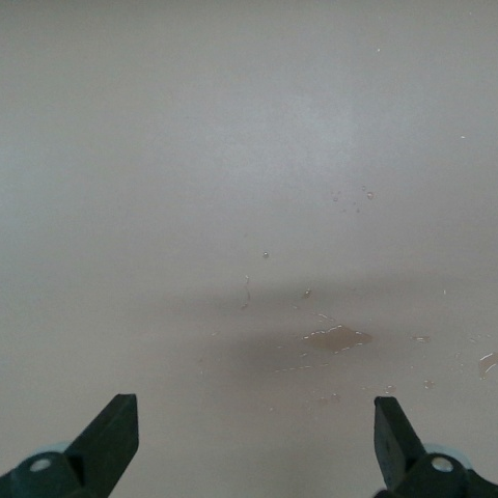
The flaked stain located at column 336, row 339 lies ahead of the gripper tips, along the gripper axis, by 38 cm.
Relative to the jaws, the side-to-side position of the flaked stain located at column 336, row 339 is 8 cm right.
